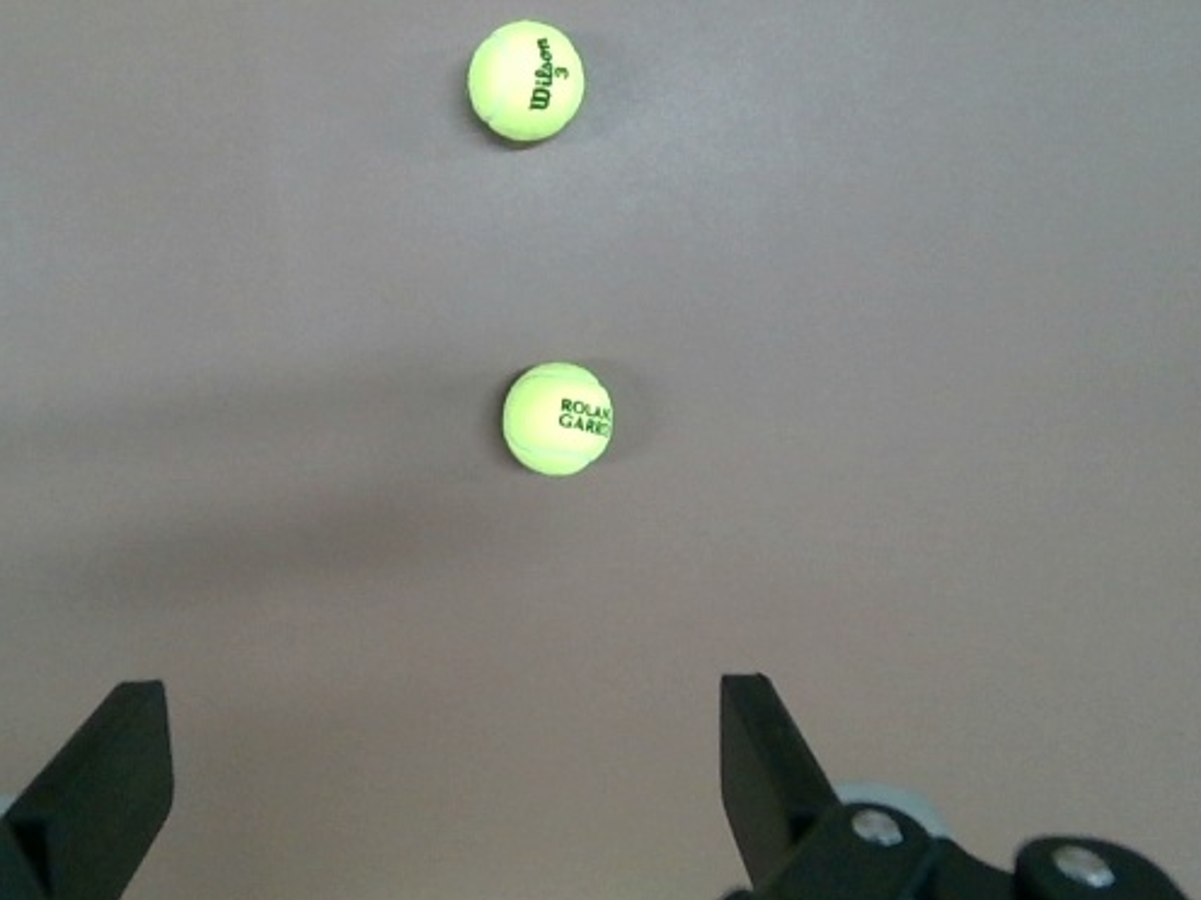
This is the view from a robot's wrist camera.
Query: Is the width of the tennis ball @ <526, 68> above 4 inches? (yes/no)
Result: No
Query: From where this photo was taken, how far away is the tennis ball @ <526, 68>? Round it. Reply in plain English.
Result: The z-distance from the camera to the tennis ball @ <526, 68> is 0.53 metres.
